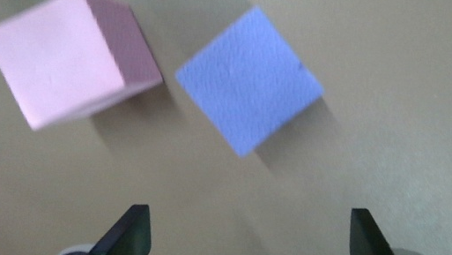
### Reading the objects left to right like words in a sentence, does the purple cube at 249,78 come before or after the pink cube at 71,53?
After

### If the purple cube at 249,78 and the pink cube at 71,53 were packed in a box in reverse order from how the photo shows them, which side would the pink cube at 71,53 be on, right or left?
Right

